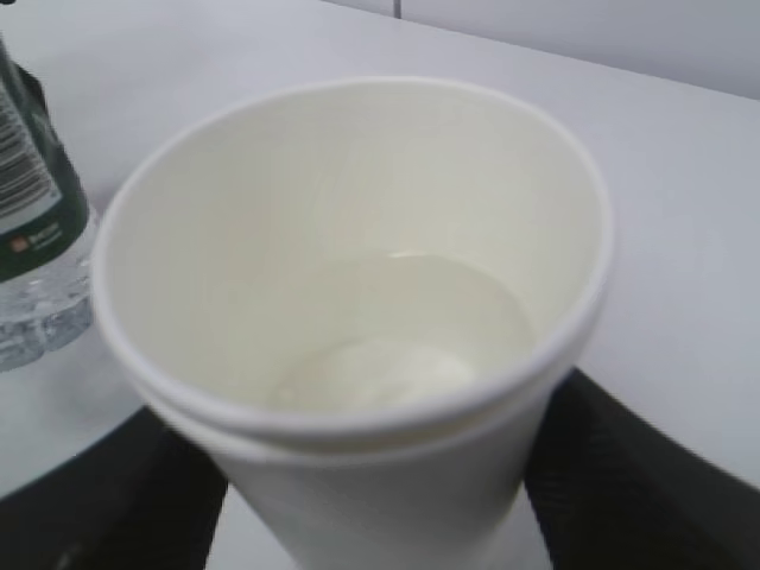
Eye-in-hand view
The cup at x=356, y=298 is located 2 centimetres from the end effector's fingertips.
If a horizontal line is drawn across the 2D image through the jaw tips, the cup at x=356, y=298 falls above it.
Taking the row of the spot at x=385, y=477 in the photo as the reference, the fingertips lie above it.
